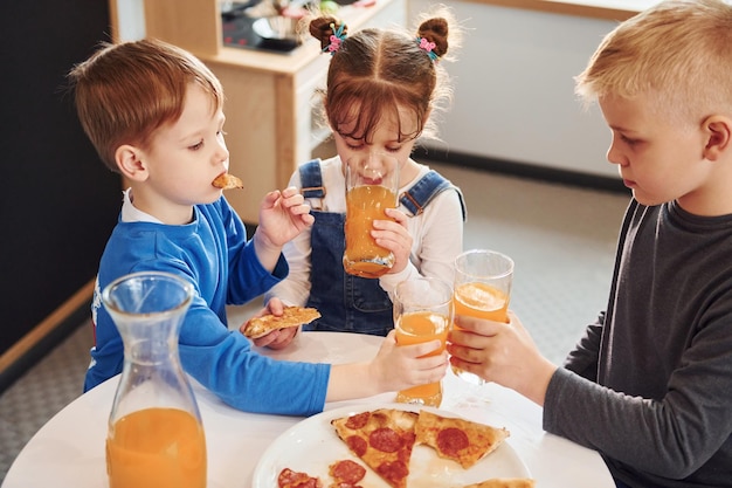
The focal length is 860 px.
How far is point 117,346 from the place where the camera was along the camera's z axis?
1.54m

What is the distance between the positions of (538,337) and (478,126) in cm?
140

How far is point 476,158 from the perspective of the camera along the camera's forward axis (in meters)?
4.21

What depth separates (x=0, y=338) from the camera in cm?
271

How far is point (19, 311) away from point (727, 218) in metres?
2.22

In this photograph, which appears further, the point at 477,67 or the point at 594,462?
the point at 477,67

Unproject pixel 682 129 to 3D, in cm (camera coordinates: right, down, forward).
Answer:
(48, -18, 132)

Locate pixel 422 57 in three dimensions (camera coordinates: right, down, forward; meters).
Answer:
(0.12, -0.39, 1.83)

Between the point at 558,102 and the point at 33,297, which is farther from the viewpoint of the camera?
the point at 558,102

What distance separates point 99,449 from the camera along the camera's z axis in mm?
1308

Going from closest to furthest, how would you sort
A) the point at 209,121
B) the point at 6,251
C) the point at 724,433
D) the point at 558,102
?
the point at 724,433, the point at 209,121, the point at 6,251, the point at 558,102

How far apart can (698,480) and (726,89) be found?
633mm

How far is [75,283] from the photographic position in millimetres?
3049

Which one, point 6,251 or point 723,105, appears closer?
point 723,105

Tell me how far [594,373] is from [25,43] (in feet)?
6.27

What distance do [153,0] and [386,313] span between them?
1.66 metres

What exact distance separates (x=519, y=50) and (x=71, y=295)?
2.21 m

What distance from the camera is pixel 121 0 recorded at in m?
2.87

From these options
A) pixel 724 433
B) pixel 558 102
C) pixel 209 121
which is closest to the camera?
pixel 724 433

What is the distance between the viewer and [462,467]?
50.1 inches

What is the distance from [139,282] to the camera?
3.60ft

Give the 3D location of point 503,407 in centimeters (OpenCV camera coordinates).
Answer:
(23, 27, 142)

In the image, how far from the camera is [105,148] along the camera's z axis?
60.9 inches
